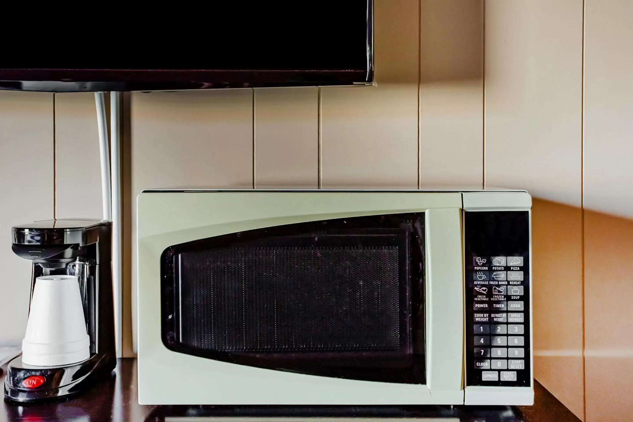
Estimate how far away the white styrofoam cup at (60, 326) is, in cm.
72.8
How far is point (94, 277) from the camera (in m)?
0.752
